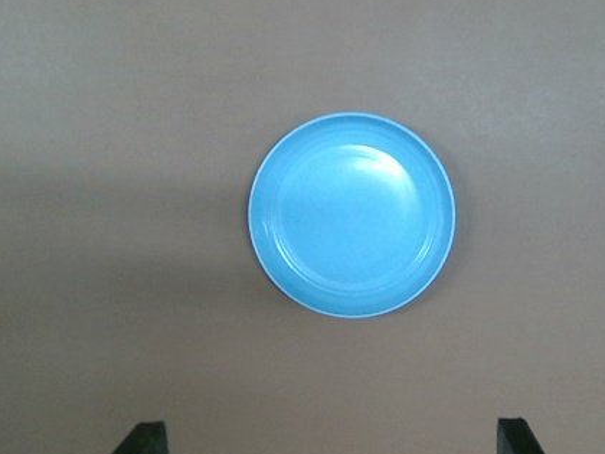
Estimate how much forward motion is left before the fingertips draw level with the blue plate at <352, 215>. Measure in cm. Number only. 39.1
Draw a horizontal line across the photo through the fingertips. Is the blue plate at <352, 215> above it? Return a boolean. true
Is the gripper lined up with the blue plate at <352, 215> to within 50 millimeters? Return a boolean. true
